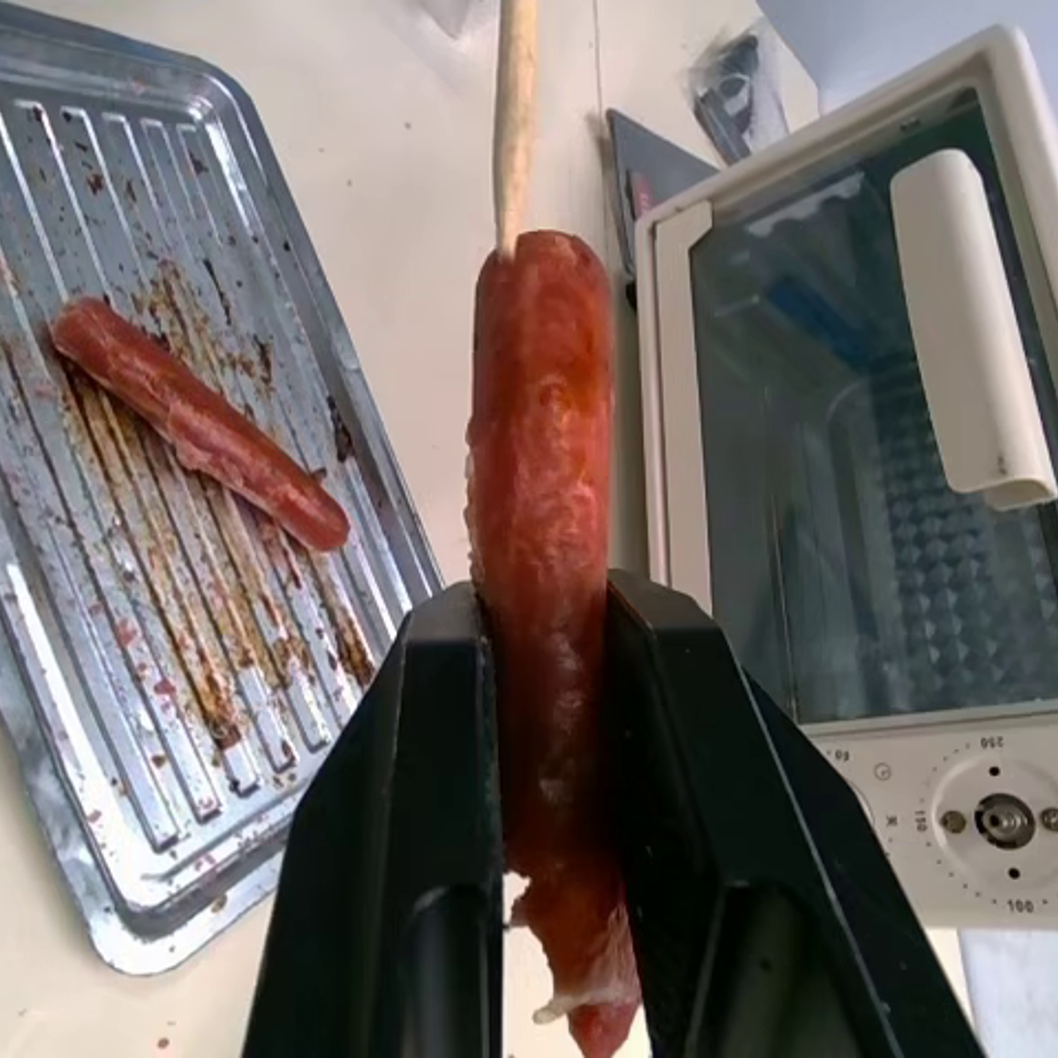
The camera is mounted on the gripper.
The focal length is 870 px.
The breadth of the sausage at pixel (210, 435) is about 19 mm.
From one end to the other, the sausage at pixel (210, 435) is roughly 93 mm.
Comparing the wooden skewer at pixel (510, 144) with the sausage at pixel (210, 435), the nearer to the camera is the wooden skewer.
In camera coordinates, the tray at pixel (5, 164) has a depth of 212 mm.
